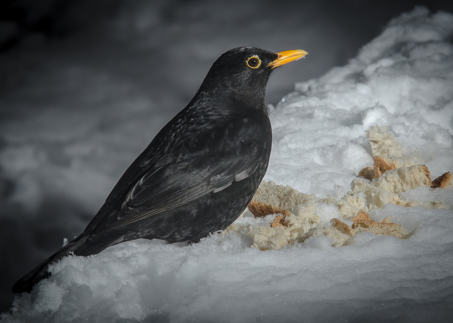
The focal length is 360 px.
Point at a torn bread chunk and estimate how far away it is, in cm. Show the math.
Location: (276, 199)
Edges: (248, 204), (313, 195)
Size in the image = sqrt((313 - 248)**2 + (204 - 195)**2) = 66 px
True size ~ 4.3 cm
Distance = focal length * true size / size in the image = 360 * 4.3 / 66 = 23.5 cm
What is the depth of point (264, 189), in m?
0.249
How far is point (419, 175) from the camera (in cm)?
24.0
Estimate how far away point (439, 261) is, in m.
0.157
